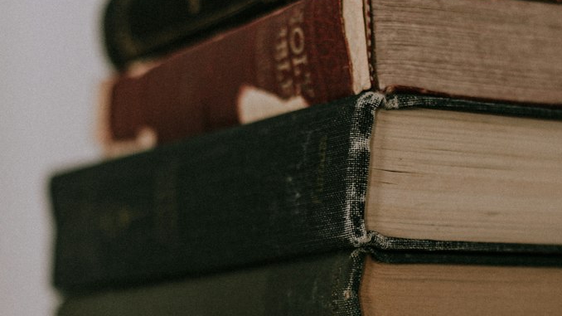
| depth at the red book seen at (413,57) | 0.704 m |
